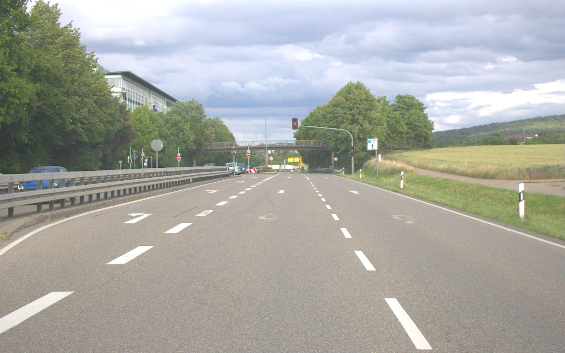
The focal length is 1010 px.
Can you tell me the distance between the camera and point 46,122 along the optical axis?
7065 centimetres

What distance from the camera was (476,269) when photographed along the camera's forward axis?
46.2ft

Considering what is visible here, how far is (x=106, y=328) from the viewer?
903 centimetres

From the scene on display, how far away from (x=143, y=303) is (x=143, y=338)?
2.11m

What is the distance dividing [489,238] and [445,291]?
27.1ft

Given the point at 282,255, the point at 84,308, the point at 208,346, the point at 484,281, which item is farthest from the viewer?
the point at 282,255

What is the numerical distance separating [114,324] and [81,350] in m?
1.37

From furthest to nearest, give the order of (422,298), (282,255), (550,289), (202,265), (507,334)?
(282,255), (202,265), (550,289), (422,298), (507,334)

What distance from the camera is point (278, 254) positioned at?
16.3 m

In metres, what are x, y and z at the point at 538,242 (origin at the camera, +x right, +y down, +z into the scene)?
(4.80, 1.29, 18.80)

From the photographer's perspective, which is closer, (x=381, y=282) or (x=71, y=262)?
(x=381, y=282)

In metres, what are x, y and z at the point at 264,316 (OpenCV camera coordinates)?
(-0.15, 1.38, 9.76)

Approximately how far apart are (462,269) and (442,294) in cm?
282

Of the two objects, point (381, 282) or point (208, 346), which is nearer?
point (208, 346)

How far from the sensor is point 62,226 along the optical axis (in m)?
22.9

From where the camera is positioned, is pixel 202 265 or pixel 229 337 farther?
pixel 202 265

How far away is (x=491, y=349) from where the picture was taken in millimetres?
8151

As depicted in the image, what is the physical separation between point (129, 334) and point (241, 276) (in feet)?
14.6

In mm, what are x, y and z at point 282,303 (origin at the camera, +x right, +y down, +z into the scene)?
(22, 1386, 10761)

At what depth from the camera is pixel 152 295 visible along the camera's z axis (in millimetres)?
11258

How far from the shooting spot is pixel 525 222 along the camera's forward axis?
79.2ft

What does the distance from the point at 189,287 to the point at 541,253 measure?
7.20 m

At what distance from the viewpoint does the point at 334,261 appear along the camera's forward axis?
1518 centimetres
